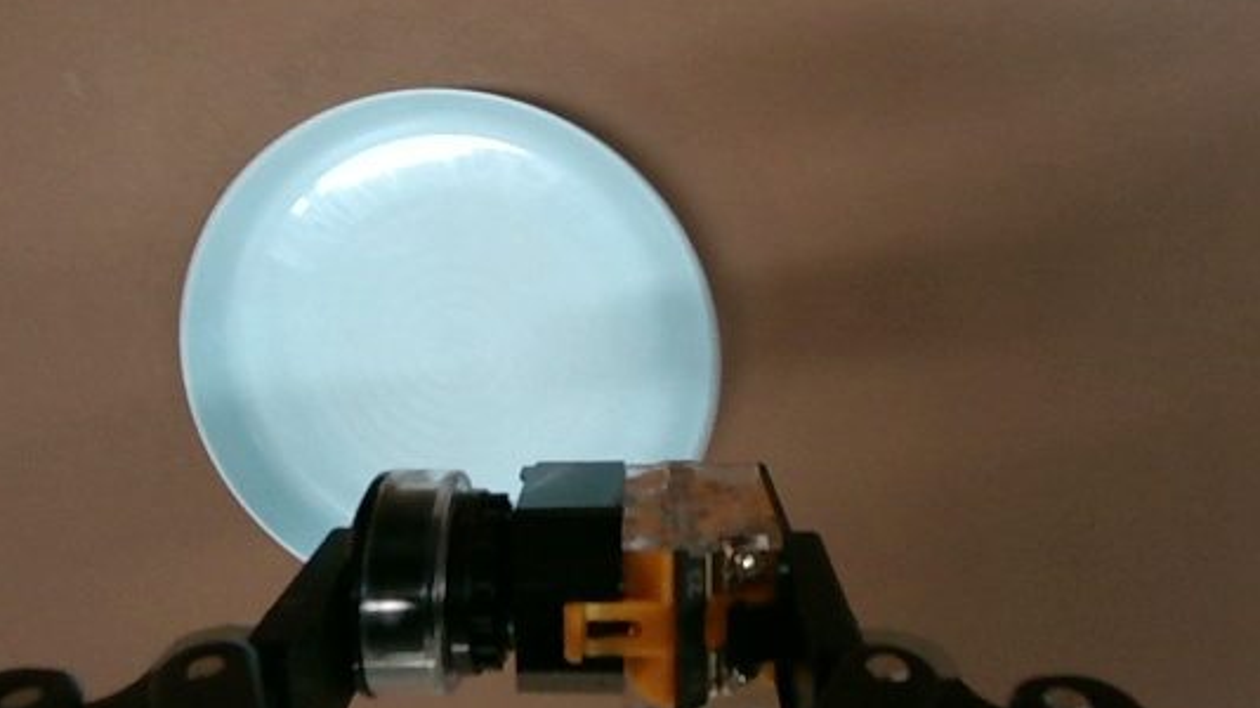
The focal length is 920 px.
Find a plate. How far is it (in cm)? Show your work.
Location: (437, 279)
Opposite edges: (182, 366), (685, 238)
Size in the image = √((685 - 182)² + (366 - 238)²) = 519 px
True size ≈ 17.9 cm
Distance from the camera = focal length · true size / size in the image = 920 · 17.9 / 519 = 31.7 cm
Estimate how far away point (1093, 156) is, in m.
0.31
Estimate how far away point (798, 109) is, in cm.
30.9
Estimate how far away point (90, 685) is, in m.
0.36
